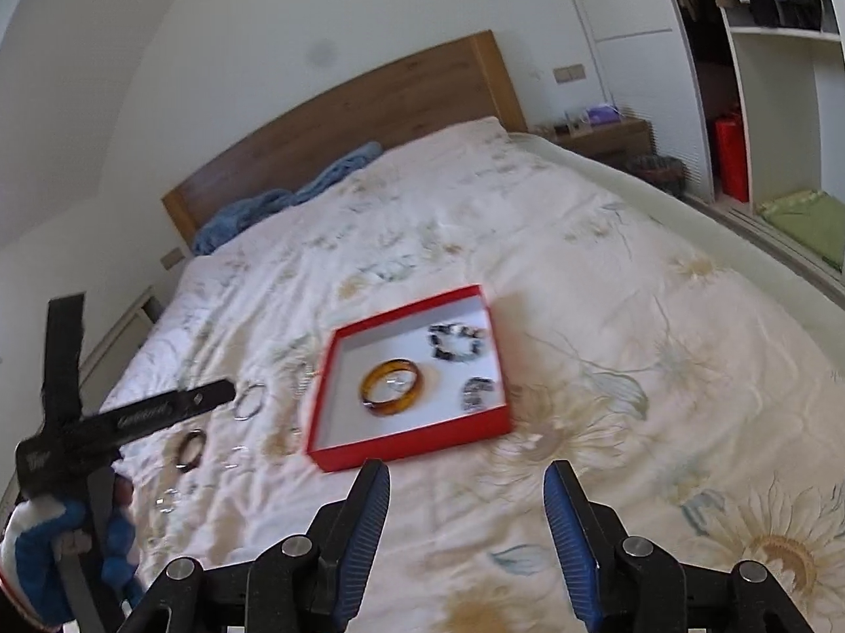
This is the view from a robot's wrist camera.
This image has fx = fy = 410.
Give your best guess for how wide the red box at (x=462, y=429) is.
21.5 cm
Please estimate how far the red box at (x=462, y=429) lies from the wooden headboard at (x=411, y=98).
177.8 cm
Out of the red box at (x=462, y=429) and the floral bedspread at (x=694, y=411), which is closer in?
the floral bedspread
